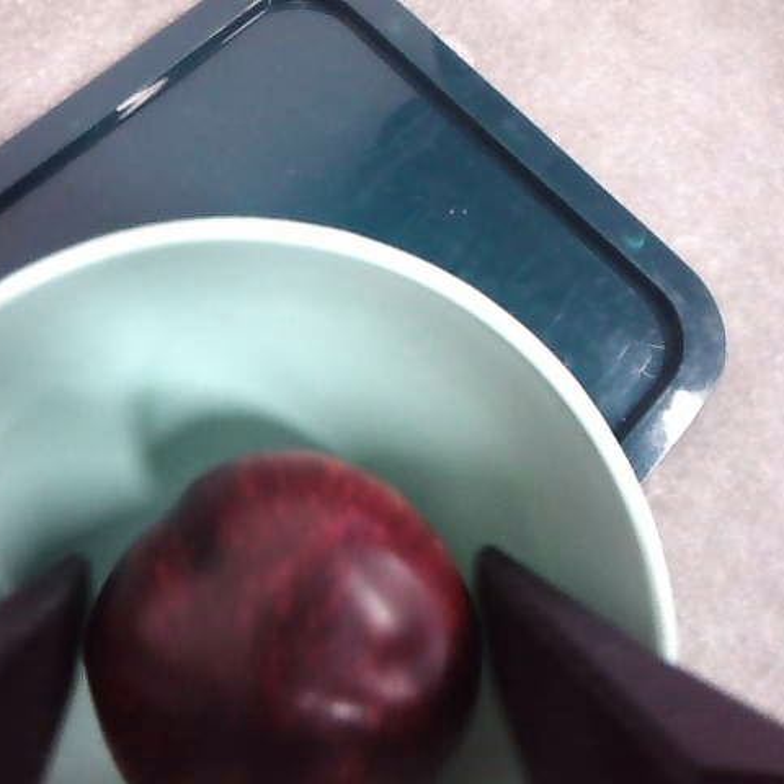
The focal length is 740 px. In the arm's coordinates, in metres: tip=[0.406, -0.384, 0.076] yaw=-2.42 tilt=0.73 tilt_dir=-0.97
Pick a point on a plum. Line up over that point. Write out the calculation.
Plum: at (281, 629)
Spot straight below the gripper: (291, 571)
Offset right in the image ≈ -0.004 m
Offset up in the image ≈ -0.011 m
Image right, in the arm's axes = (cos(yaw), sin(yaw)) = (cos(-2.42), sin(-2.42)) = (-0.751, -0.661)
Image up, in the arm's axes = (-sin(yaw), cos(yaw)) = (0.661, -0.751)
Move = offset right × image right + offset up × image up = -0.004 × (-0.751, -0.661) + (-0.011) × (0.661, -0.751) = (-0.004, 0.011) m
New position = tip + move = (0.406, -0.384) + (-0.004, 0.011) = (0.402, -0.373) m
Length of the move = √((-0.004)² + 0.011²) = 0.012 m
Lined up before moving (within 0.02 m)? 0.012 < 0.02, so yes
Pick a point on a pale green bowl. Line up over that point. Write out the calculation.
Pale green bowl: at (240, 327)
Spot straight below the gripper: (291, 571)
Offset right in the image ≈ -0.009 m
Offset up in the image ≈ 0.046 m
Image right, in the arm's axes = (cos(yaw), sin(yaw)) = (cos(-2.42), sin(-2.42)) = (-0.751, -0.661)
Image up, in the arm's axes = (-sin(yaw), cos(yaw)) = (0.661, -0.751)
Move = offset right × image right + offset up × image up = -0.009 × (-0.751, -0.661) + 0.046 × (0.661, -0.751) = (0.037, -0.029) m
New position = tip + move = (0.406, -0.384) + (0.037, -0.029) = (0.443, -0.413) m
Length of the move = √(0.037² + (-0.029)²) = 0.047 m
Lined up before moving (within 0.02 m)? 0.047 ≥ 0.02, so no
